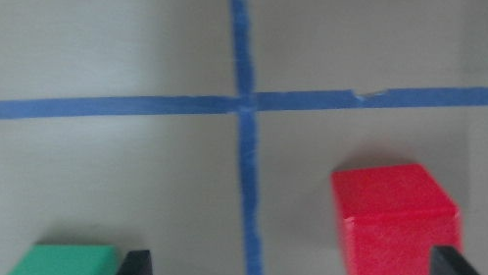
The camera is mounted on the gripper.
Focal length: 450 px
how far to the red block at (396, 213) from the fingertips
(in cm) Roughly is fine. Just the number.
6
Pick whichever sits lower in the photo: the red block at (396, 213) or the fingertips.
the fingertips
